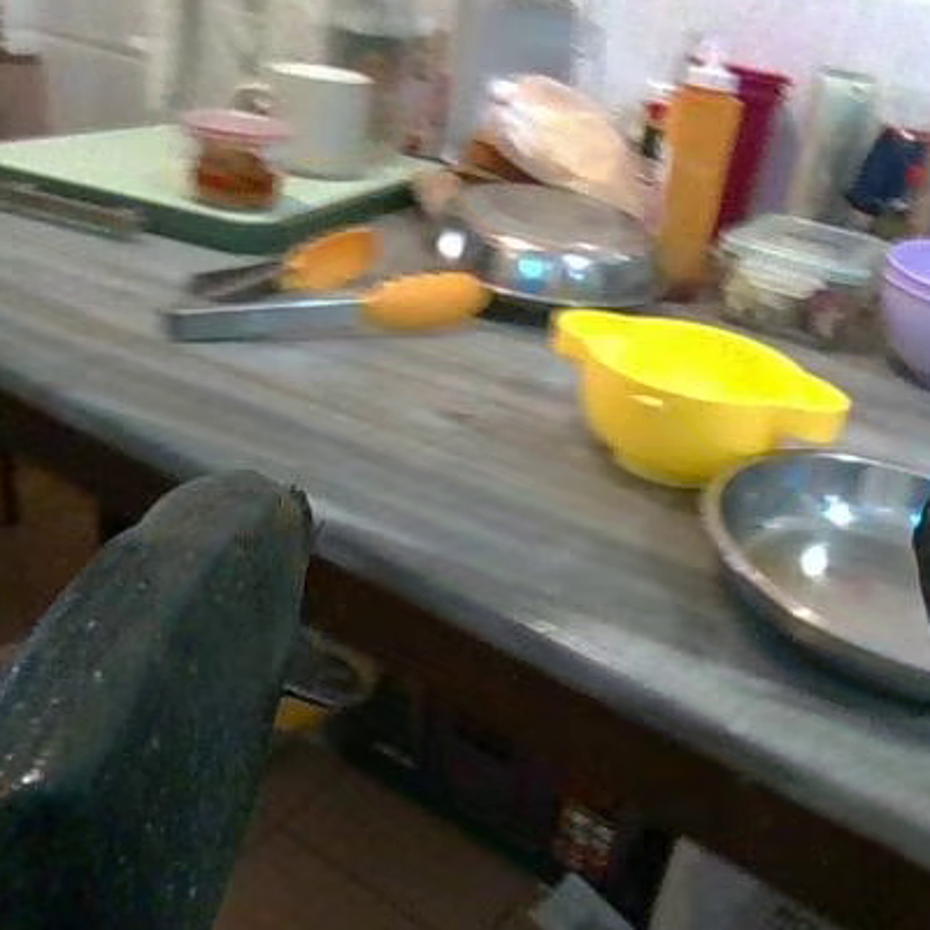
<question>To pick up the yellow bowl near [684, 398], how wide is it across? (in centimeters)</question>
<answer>12.2 centimeters</answer>
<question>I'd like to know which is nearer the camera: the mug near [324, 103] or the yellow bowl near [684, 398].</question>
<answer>the yellow bowl</answer>
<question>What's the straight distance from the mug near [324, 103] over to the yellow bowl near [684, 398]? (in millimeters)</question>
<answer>541 millimeters</answer>
